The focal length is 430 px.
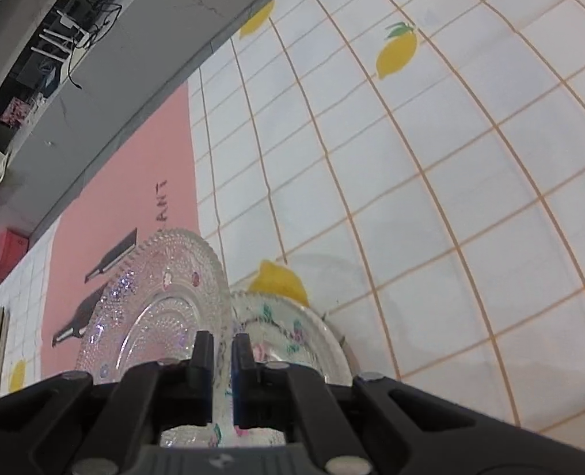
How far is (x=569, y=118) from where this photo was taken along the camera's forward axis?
0.185 m

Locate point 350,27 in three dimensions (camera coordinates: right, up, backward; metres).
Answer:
(0.050, 0.164, -0.311)

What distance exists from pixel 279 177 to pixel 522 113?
0.169 m

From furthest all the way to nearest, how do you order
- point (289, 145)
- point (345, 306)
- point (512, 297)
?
point (289, 145) → point (345, 306) → point (512, 297)

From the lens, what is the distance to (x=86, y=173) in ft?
5.495

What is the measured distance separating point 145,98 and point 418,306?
151.5cm

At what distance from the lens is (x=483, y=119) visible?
218 millimetres

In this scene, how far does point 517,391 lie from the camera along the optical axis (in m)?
0.163

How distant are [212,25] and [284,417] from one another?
1.467m

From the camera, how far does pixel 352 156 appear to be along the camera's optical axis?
0.879 ft

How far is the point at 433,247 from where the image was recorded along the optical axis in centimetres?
21.5

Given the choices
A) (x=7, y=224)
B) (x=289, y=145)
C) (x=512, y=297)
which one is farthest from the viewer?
(x=7, y=224)

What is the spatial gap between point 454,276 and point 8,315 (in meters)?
0.667

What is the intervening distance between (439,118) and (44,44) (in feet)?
5.516

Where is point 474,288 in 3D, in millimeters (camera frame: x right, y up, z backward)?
(88, -24, -194)

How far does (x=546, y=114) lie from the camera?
0.637 feet

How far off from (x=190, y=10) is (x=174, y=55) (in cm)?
18.6

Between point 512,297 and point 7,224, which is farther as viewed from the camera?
point 7,224

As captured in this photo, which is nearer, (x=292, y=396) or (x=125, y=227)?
(x=292, y=396)

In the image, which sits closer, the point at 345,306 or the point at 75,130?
the point at 345,306

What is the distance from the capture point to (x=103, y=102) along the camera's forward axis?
1.449 m

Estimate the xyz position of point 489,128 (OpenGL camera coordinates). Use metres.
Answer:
(0.109, 0.058, -0.214)

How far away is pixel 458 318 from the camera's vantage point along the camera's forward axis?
19.3 centimetres
